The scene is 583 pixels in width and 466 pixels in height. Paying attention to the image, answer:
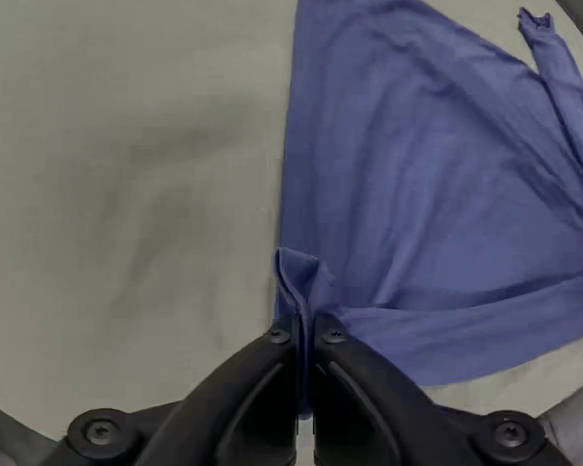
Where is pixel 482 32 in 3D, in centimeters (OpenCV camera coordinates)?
(26.1, -26.3, 26.1)

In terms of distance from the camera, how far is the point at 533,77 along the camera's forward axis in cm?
25.4

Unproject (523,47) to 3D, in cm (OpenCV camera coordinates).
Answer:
(37.1, -28.0, 28.5)

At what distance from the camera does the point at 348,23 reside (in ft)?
0.668

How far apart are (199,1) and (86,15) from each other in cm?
11.4

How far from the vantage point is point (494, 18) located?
28.6 cm

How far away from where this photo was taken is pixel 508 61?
245 millimetres

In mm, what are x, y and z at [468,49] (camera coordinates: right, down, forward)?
(197, -196, 228)

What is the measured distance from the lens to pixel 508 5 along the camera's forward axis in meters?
0.330

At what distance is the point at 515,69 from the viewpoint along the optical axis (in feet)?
0.798

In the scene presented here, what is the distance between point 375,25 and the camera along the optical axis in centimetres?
20.9

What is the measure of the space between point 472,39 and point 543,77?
16.8 cm

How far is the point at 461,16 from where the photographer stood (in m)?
0.258

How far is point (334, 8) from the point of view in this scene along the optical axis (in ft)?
0.669
